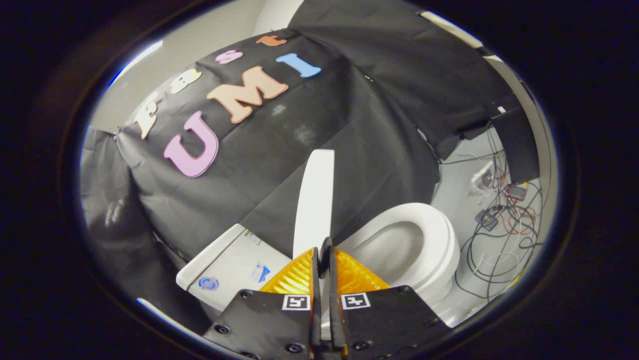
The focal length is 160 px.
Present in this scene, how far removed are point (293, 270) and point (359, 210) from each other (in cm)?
72.8

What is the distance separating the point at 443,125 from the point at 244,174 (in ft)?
3.975

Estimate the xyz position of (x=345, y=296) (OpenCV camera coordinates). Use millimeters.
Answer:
(12, 63, 64)

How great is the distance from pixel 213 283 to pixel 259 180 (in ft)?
1.720

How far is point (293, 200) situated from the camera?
0.732m

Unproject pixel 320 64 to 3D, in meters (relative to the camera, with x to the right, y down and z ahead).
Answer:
(-0.014, -0.871, 0.745)

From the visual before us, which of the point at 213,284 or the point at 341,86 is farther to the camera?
the point at 341,86

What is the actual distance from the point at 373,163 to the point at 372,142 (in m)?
0.132

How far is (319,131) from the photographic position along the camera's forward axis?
0.768m

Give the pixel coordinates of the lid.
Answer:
(314, 200)

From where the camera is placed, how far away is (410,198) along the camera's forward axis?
848 mm

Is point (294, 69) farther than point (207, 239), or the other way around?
point (294, 69)

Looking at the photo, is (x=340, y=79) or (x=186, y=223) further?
(x=340, y=79)

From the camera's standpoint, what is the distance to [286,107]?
71.3 cm

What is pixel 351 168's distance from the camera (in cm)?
79.8

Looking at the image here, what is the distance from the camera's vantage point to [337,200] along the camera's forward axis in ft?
2.538

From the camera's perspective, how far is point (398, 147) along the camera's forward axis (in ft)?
2.698

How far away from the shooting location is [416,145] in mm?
854
